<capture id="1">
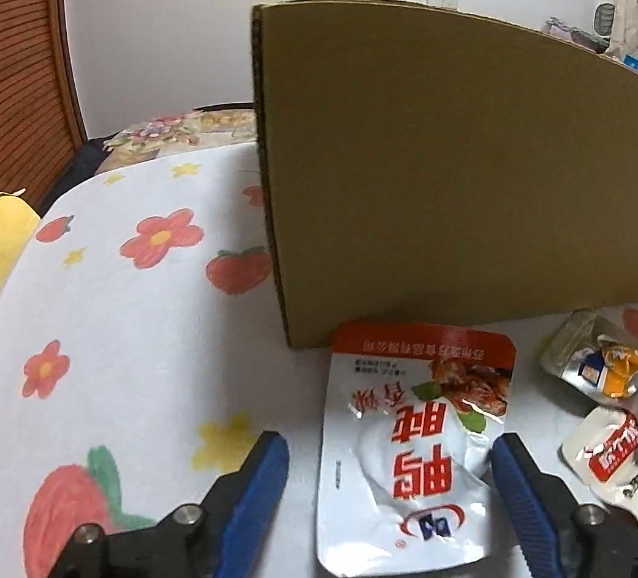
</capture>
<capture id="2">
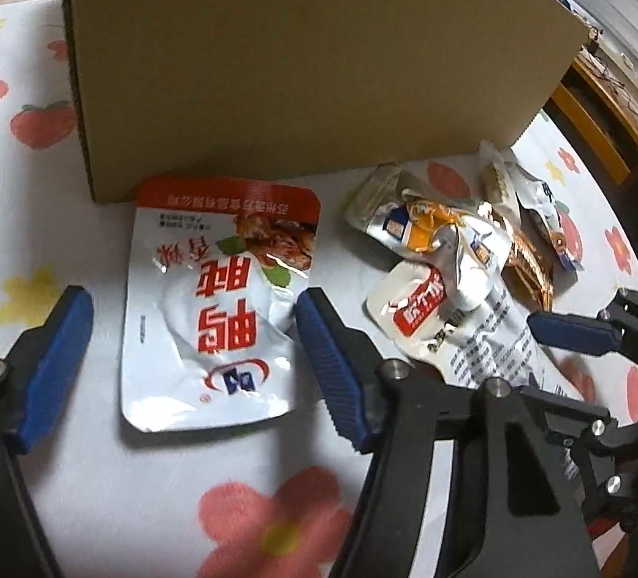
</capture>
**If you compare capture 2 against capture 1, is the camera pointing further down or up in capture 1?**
up

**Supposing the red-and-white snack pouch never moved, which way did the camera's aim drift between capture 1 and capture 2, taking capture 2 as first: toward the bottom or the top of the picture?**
the top

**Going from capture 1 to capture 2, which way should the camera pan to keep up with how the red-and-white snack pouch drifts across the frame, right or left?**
left

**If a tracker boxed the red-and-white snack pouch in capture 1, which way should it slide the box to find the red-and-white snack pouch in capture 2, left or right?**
left

